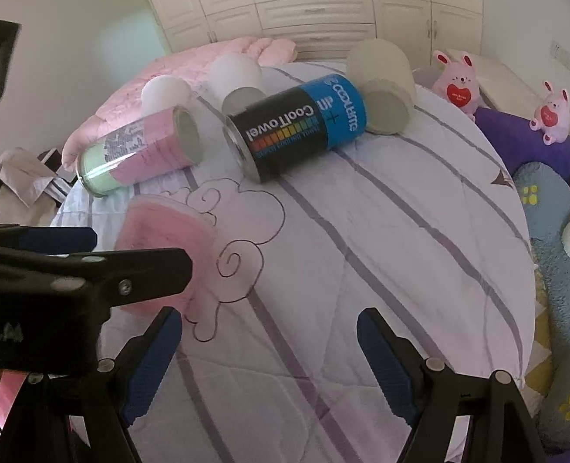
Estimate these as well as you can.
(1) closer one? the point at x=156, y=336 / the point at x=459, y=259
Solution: the point at x=156, y=336
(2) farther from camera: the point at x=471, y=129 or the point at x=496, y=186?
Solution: the point at x=471, y=129
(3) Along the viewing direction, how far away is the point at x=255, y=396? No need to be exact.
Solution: 125 mm
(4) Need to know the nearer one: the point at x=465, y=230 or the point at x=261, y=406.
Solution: the point at x=261, y=406
